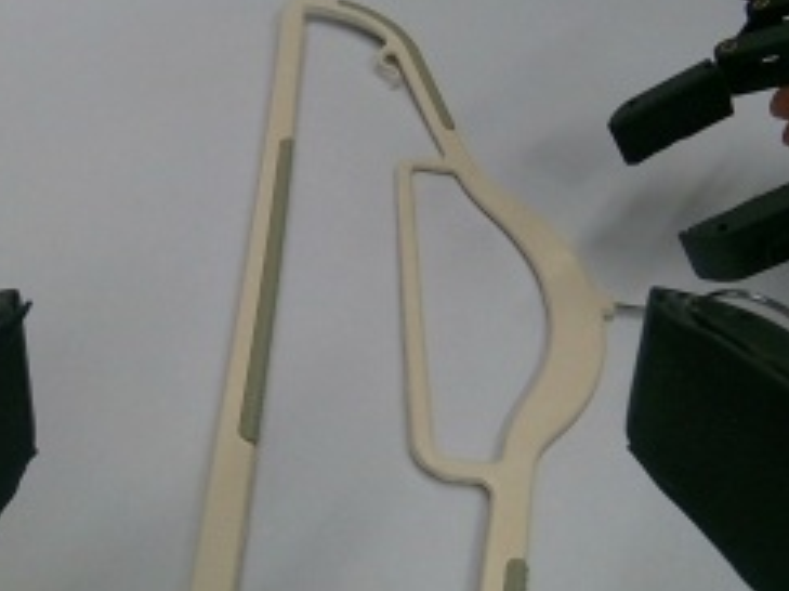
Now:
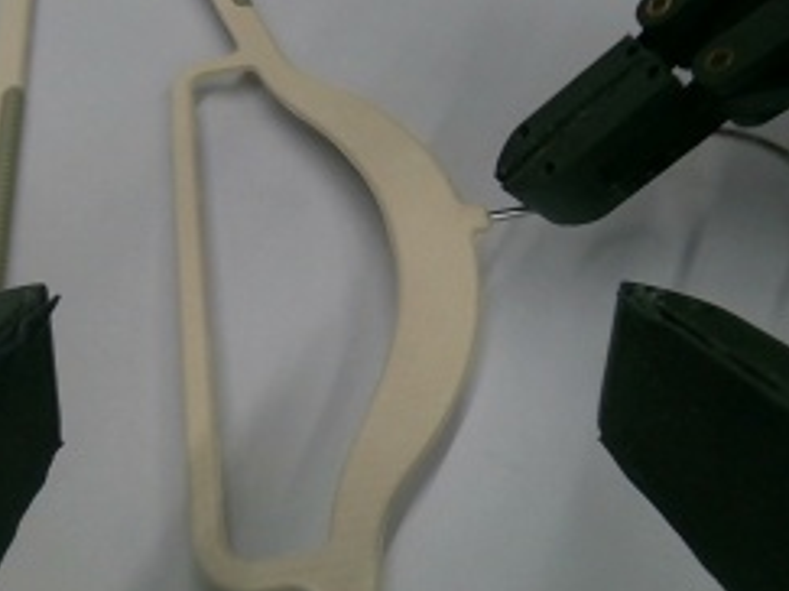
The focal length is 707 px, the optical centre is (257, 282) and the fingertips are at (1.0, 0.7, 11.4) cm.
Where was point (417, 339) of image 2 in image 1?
[564, 359]
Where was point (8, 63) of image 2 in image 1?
[283, 121]
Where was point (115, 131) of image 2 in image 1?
[356, 186]
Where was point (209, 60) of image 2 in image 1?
[423, 159]
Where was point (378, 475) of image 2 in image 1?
[534, 431]
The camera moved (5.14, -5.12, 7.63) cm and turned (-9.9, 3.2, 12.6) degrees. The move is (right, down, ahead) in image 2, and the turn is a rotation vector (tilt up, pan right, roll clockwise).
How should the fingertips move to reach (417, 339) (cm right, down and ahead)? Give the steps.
In image 1: (564, 359)
Lens distortion: small
Corrected for the turn = (564, 359) rotated by (9.9, -3.2, -12.6) degrees = (515, 174)
Parallax in y = 174 - 339 = -165 px
Pixels from centre = 174 - 282 = -108 px
Depth = (focal length * move down - pixels from centre * move ahead) / parallax = (707 * (-5.12) - (-108) * 7.63) / (-165) = (-3619.84 - (-824.04)) / (-165) = -2795.8 / (-165) = 16.9 cm
Right of the camera = (x - centre x) * depth / focal length = (417 - 257) * 16.9 / 707 = 3.8 cm
Down from the camera = (y - centre y) * depth / focal length = (339 - 282) * 16.9 / 707 = 1.4 cm
Offset = (right, down, depth) - fingertips = (3.8, 1.4, 16.9) - (1.0, 0.7, 11.4) = (2.8, 0.7, 5.5) cm
Between the fingers? no
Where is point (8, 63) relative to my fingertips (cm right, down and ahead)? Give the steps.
In image 1: (283, 121)
Lens distortion: small
Corrected for the turn = (283, 121) rotated by (9.9, -3.2, -12.6) degrees = (192, -11)
Parallax in x = 192 - 8 = 184 px
Pixels from centre = 192 - 257 = -65 px
Depth = (focal length * move right - pixels from centre * move ahead) / parallax = (707 * 5.14 - (-65) * 7.63) / 184 = (3633.98 - (-495.95)) / 184 = 4129.93 / 184 = 22.4 cm
Right of the camera = (x - centre x) * depth / focal length = (8 - 257) * 22.4 / 707 = -7.9 cm
Down from the camera = (y - centre y) * depth / focal length = (63 - 282) * 22.4 / 707 = -6.9 cm
Offset = (right, down, depth) - fingertips = (-7.9, -6.9, 22.4) - (1.0, 0.7, 11.4) = (-8.9, -7.6, 11.0) cm
Between the fingers? no
